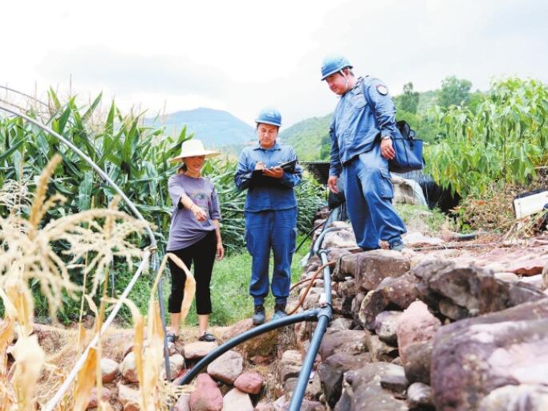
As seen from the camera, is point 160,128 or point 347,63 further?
point 160,128

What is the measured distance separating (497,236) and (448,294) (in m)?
3.30

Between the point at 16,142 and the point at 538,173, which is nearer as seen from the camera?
the point at 16,142

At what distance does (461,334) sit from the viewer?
1.02 m

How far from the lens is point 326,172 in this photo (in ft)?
47.8

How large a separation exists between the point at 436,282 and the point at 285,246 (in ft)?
7.01

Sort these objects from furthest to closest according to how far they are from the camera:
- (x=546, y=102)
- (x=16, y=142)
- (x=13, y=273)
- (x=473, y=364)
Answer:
1. (x=546, y=102)
2. (x=16, y=142)
3. (x=473, y=364)
4. (x=13, y=273)

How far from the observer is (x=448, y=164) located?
6469 mm

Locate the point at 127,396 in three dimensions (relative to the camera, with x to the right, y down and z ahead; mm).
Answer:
(-947, 1229, 3246)

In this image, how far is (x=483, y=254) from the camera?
301 cm

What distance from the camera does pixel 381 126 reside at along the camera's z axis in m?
3.12

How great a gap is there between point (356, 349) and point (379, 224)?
0.98 meters

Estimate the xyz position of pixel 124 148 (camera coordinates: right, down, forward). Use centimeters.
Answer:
(-144, -55, 485)

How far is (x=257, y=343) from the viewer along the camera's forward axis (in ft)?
11.8

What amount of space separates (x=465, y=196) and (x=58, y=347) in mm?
5765

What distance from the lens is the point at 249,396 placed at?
3.27 m

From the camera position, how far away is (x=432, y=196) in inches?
519

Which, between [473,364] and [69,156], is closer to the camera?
[473,364]

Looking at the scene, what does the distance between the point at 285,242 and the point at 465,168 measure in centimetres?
382

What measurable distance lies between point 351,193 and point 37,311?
9.56 feet

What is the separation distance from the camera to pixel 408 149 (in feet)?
10.4

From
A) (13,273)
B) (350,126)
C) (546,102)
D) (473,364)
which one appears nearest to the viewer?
(13,273)

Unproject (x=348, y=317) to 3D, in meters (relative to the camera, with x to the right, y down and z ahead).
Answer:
(0.42, 0.63, 2.84)
